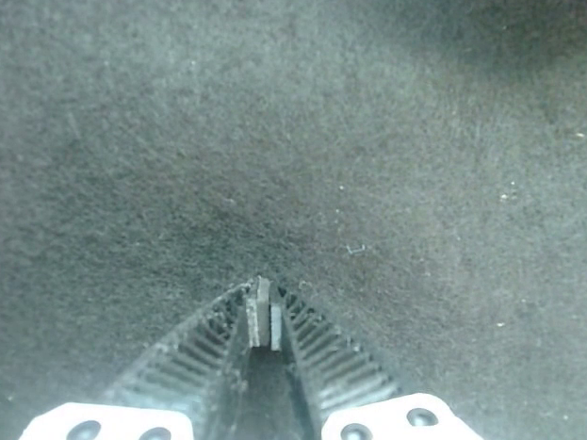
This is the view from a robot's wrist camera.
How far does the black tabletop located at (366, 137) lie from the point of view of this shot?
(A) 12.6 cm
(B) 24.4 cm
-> A
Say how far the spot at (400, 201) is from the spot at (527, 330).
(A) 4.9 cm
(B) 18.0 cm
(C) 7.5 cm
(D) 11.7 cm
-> A
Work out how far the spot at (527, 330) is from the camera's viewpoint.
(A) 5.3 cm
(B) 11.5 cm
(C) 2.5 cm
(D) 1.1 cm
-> B
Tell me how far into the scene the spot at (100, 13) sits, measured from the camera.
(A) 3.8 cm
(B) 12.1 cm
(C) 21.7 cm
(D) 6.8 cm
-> B
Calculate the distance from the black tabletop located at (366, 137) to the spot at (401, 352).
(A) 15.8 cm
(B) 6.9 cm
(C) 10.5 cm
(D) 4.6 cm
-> B
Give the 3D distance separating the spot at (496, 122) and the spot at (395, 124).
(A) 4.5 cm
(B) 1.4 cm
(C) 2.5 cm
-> C
